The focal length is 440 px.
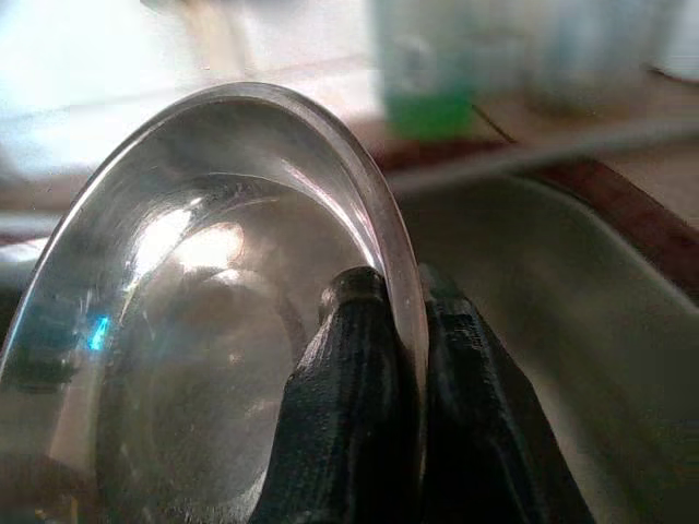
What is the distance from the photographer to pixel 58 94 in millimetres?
293

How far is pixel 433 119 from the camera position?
27.0cm

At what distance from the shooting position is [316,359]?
0.213 feet

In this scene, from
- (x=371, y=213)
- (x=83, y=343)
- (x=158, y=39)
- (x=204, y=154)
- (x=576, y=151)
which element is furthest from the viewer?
(x=158, y=39)

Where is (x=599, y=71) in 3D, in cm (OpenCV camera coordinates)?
(14.7, -10.8, 25.2)

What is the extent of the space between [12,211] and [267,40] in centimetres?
19.2

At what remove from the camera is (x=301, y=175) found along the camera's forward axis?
128mm

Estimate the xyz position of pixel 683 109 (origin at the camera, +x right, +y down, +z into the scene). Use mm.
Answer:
(198, -86, 255)

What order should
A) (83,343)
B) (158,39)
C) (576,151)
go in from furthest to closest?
(158,39)
(576,151)
(83,343)

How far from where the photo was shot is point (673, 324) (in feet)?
0.568

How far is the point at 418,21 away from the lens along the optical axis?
0.237 m

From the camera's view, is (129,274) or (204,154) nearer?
(204,154)

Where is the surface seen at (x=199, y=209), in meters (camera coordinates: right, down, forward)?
(-0.054, -0.017, 0.160)

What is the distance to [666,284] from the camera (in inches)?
6.86

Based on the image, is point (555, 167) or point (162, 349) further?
point (555, 167)

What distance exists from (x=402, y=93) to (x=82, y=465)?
0.241m

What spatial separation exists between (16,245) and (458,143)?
0.873ft

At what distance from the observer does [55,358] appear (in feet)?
0.536

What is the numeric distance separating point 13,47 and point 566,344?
382mm

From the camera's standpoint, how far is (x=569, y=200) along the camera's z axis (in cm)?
22.3

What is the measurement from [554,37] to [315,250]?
220 millimetres

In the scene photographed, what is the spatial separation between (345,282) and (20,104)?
0.324 m
